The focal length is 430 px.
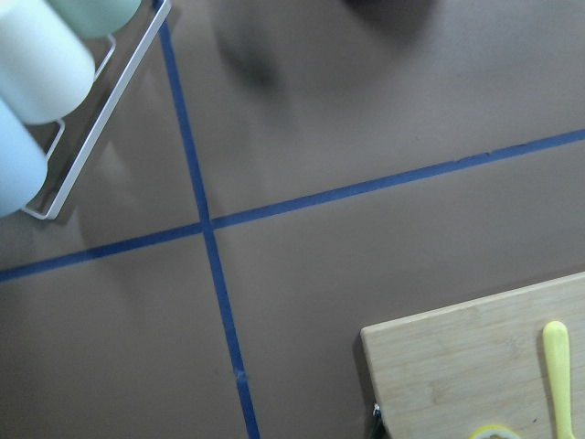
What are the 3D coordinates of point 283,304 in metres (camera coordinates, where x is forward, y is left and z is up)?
(0.383, 0.008, -0.074)

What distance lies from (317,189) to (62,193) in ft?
0.761

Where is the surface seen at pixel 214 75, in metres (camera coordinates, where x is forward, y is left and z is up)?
(0.400, 0.074, 0.138)

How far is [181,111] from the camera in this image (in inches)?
15.62

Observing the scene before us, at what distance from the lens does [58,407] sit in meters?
0.373

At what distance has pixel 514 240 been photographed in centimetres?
38.9

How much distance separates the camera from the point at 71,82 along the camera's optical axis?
0.293 m

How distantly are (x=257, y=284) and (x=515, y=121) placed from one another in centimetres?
28.5

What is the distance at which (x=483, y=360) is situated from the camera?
36.4cm

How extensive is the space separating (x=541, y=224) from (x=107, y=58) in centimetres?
43.2

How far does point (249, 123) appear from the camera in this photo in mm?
397

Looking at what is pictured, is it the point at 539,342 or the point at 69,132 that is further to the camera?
the point at 69,132

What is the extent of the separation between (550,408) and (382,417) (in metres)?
0.143

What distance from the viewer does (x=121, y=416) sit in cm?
37.3

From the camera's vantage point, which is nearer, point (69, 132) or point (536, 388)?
point (536, 388)

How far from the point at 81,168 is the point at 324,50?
0.826ft

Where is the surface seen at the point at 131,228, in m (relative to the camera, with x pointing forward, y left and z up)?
(0.387, 0.147, -0.006)

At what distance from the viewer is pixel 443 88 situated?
0.401m

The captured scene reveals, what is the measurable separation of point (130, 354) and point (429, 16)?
16.49 inches

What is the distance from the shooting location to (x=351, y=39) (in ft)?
1.325
